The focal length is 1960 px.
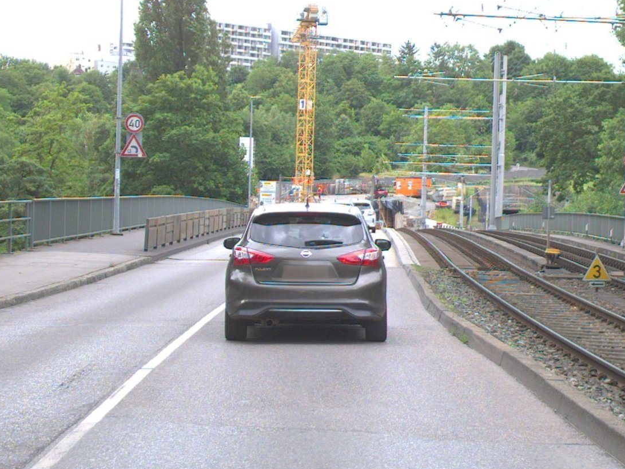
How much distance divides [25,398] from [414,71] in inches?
1874

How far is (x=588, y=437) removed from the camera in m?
12.8

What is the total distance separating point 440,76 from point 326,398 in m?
47.3

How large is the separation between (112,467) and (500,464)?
2.29 metres

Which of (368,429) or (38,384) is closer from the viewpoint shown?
(368,429)

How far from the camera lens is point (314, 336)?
21734mm

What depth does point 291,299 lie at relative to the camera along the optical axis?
794 inches

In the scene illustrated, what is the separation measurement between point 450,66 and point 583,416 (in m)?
49.3

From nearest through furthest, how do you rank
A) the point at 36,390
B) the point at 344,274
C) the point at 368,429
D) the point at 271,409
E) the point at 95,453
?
the point at 95,453 < the point at 368,429 < the point at 271,409 < the point at 36,390 < the point at 344,274

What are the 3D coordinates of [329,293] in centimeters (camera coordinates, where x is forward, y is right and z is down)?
(2013, 18, 61)

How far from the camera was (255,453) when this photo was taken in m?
12.3

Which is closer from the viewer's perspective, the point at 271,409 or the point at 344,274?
the point at 271,409

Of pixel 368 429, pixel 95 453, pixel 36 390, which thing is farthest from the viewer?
pixel 36 390

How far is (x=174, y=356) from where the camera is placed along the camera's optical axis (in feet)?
61.9

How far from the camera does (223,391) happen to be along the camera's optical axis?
15.7 metres

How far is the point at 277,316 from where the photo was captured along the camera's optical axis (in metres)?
20.2

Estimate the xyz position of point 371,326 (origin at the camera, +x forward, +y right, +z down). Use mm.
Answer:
(20817, 630, 973)

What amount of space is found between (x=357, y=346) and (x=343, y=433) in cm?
739

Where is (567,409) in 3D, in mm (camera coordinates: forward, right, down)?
(14395, 1878, 1277)

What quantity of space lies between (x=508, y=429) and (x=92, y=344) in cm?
794

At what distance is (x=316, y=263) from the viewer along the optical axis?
2019 cm

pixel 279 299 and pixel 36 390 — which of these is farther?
pixel 279 299

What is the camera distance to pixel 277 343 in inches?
816
